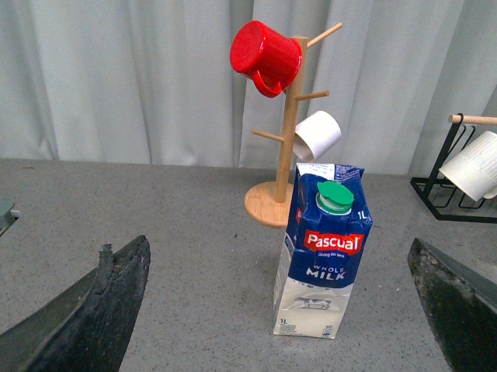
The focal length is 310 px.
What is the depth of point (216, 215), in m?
0.554
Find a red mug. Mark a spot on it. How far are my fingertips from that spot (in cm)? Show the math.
Where the fingertips would meet: at (279, 247), depth: about 10.2 cm
Red mug: at (266, 56), depth: about 37.8 cm
Forward = object depth - fingertip depth = 37.8 - 10.2 = 27.6 cm
Right of the fingertips: about 1.3 cm
Down from the fingertips: about -18.4 cm
Straight-line distance = sqrt(forward^2 + right^2 + down^2) = sqrt(27.6^2 + 1.3^2 + (-18.4)^2) = 33.2 cm
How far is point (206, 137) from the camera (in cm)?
66.1
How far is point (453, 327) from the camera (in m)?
0.080
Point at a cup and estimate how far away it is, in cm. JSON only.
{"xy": [471, 170], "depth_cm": 51.5}
